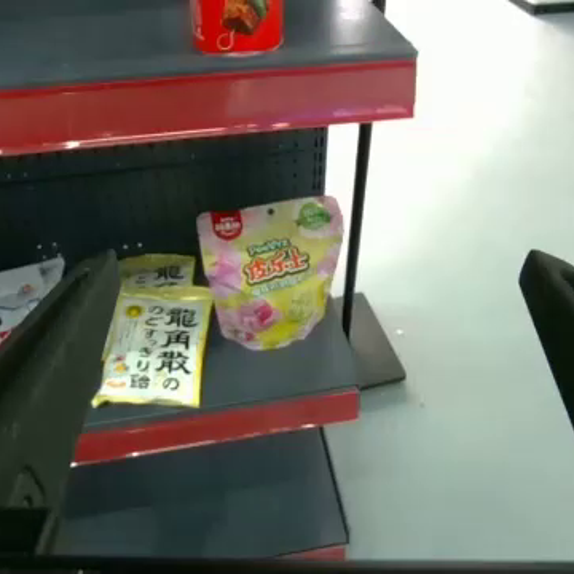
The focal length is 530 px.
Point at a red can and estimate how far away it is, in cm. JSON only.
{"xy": [249, 31], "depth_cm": 35.5}
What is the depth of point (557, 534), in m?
1.119
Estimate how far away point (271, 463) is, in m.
1.036
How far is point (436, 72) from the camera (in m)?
2.393
